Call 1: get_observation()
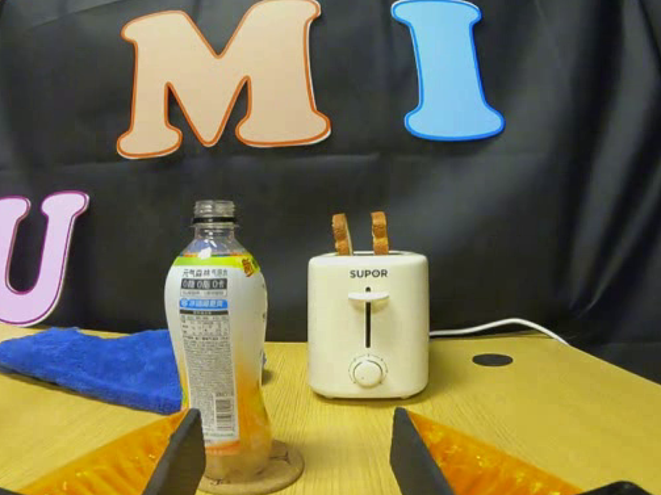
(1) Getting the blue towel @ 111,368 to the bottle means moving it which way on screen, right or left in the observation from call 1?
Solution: Right
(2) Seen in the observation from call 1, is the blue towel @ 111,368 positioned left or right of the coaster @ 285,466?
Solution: Left
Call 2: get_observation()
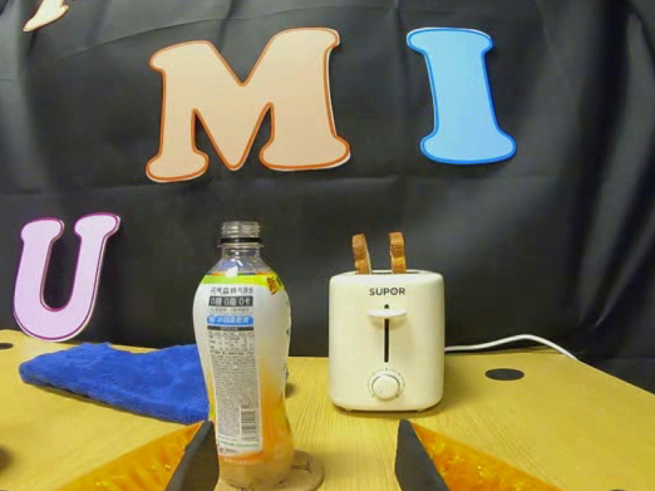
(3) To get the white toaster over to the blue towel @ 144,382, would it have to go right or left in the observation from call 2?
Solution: Left
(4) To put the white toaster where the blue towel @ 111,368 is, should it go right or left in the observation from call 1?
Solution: Left
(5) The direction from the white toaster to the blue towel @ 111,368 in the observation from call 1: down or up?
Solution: Down
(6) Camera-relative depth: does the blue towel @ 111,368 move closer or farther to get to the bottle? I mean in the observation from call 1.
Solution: Closer
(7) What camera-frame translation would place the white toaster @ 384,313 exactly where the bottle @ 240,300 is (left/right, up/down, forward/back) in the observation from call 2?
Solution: 0.113 metres left; 0.035 metres up; 0.160 metres back
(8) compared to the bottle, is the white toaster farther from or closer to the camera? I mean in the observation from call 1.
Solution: Farther
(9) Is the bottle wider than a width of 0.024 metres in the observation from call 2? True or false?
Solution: True
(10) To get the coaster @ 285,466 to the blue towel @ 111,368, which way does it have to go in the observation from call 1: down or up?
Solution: Up
